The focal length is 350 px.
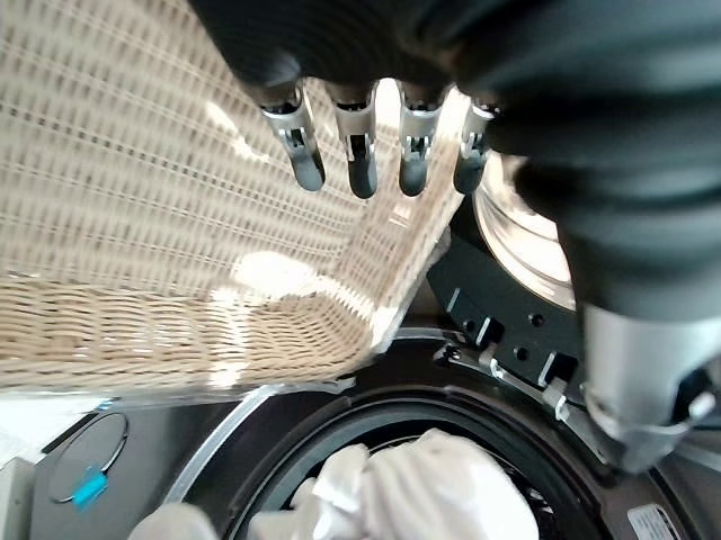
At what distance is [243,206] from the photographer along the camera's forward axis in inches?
10.27

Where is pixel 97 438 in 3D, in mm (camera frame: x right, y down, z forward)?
(-351, 190, 457)

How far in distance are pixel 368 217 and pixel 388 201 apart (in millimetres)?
25

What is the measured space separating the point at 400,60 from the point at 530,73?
2.7cm

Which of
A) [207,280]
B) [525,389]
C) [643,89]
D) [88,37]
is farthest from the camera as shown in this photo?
[525,389]

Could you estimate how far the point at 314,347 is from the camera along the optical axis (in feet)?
1.02

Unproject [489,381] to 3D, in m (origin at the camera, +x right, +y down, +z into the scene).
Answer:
(0.143, 0.108, 0.419)

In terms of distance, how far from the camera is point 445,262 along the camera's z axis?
0.39 meters

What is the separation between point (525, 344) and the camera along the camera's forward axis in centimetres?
33.8

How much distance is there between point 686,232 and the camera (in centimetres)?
7.4

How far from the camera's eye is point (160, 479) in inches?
16.42

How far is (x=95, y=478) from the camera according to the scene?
43.5 centimetres

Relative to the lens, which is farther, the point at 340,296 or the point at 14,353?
the point at 340,296

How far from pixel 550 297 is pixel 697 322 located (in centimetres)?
24.1

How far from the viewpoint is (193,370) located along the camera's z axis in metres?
0.23

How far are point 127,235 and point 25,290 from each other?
62 millimetres

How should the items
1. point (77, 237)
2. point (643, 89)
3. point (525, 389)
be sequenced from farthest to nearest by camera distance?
point (525, 389) → point (77, 237) → point (643, 89)

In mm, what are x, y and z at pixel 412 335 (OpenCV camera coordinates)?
(55, 56, 441)

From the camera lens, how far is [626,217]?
0.08m

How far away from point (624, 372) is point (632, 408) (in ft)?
0.08

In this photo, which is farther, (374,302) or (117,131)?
(374,302)

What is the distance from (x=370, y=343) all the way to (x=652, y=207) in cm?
25.7

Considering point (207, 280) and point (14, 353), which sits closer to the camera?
point (14, 353)
